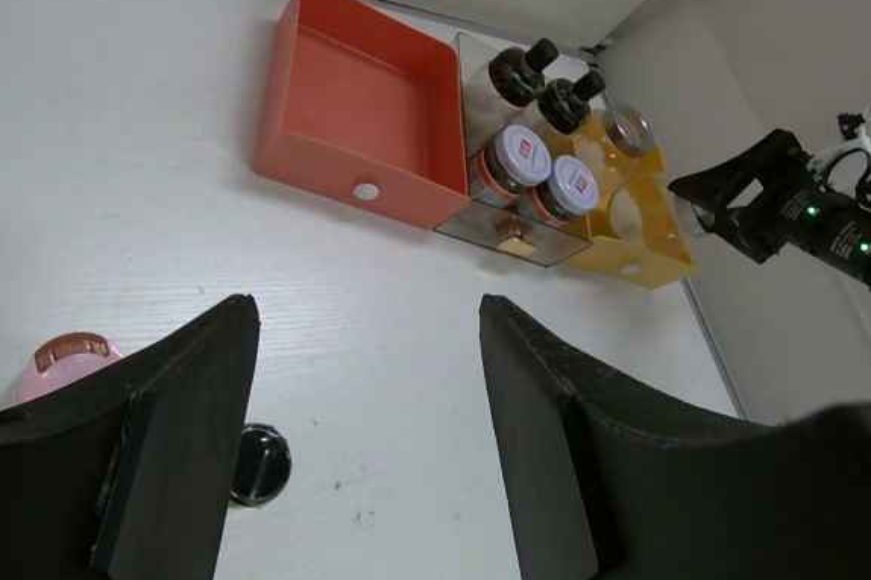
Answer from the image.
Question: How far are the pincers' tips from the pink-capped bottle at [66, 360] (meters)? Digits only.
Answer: 0.192

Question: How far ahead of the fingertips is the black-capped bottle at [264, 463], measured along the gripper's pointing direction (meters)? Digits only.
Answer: 0.021

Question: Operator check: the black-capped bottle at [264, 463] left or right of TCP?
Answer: left

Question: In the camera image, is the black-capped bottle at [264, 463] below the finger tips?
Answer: yes

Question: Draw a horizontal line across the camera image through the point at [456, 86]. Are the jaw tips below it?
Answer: yes

